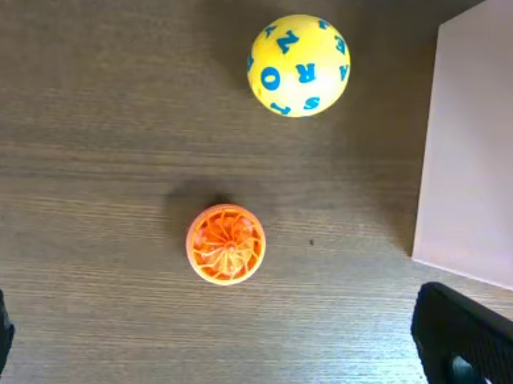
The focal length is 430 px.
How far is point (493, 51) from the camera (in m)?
0.272
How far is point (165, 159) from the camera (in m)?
0.299
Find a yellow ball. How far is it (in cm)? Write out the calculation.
Pixel: (297, 66)
Edges: (247, 65), (349, 65)
Span in the image = 349 - 247 = 102 px
True span ≈ 6.2 cm
Distance from the camera = focal length × true span / span in the image = 430 × 6.2 / 102 = 26.1 cm
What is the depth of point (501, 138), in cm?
25.3
